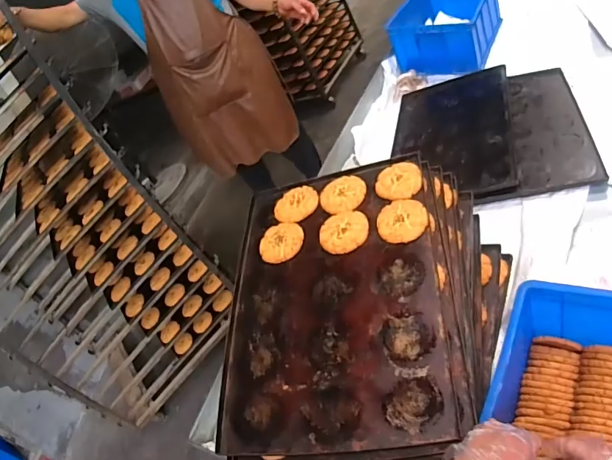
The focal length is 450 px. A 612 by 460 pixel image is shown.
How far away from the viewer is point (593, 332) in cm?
66.4

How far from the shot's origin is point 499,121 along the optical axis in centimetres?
122.2

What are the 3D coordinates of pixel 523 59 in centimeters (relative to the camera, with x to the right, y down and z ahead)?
(75.2, -61.2, 138.9)

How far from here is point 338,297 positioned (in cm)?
80.2

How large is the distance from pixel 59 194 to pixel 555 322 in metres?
1.523

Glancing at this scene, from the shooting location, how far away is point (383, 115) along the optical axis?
1477 mm

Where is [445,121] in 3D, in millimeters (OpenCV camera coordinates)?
(437, -348, 1369)

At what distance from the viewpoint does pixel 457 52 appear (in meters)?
1.475

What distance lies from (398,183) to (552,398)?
51.3 cm

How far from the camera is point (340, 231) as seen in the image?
0.890 metres

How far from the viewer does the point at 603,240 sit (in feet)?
2.734

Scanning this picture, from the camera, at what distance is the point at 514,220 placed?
1.009 meters

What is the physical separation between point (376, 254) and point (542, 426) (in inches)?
16.96

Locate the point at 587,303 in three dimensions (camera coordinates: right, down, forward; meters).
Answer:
(0.453, 0.124, 0.628)

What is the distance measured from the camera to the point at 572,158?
1.053 metres
